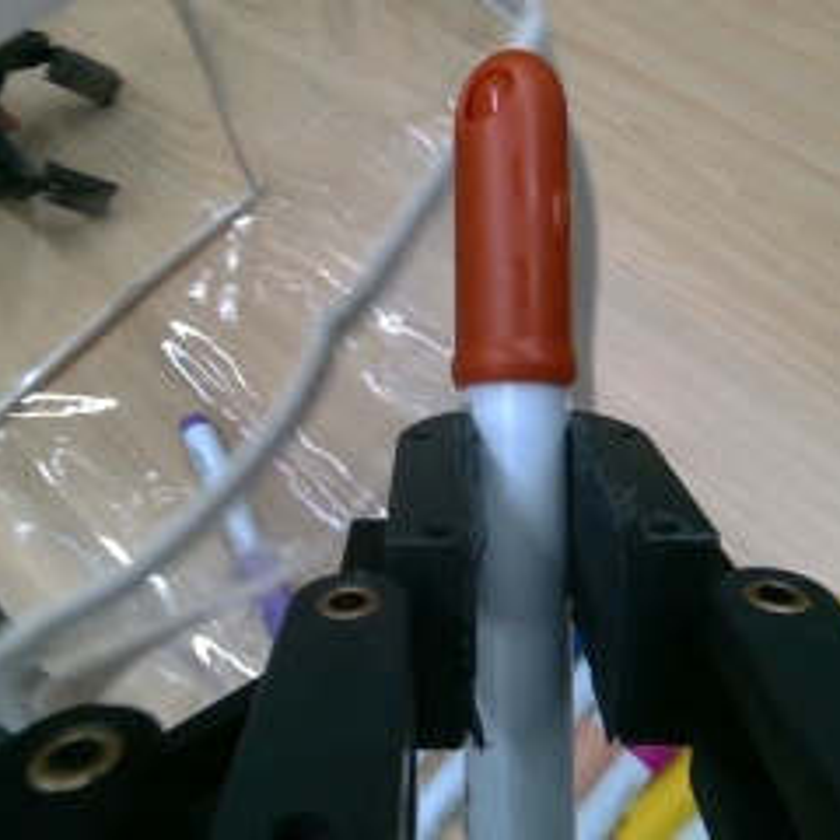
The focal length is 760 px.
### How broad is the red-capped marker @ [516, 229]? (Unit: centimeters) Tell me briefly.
A grasp on the red-capped marker @ [516, 229] requires a jaw opening of about 1.7 cm.

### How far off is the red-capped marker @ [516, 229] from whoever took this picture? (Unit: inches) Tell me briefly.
The distance from the camera to the red-capped marker @ [516, 229] is 4.2 in.

